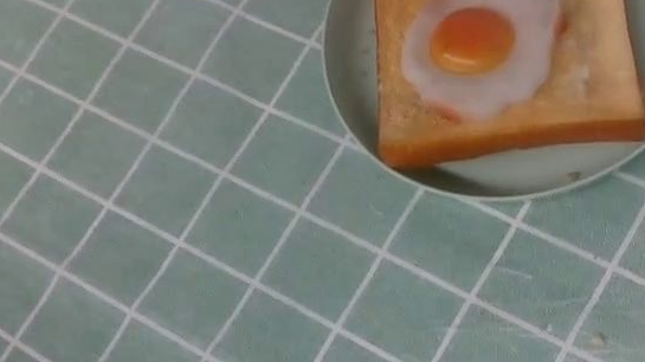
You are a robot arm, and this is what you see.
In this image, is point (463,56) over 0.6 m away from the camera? no
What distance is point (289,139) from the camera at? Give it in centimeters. About 53.5 cm.
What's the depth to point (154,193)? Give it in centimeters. It's 55.0 cm away.
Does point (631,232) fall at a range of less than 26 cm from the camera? no
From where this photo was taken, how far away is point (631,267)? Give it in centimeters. Maybe 44.0 cm.
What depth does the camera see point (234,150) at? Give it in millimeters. Estimated at 544 mm.
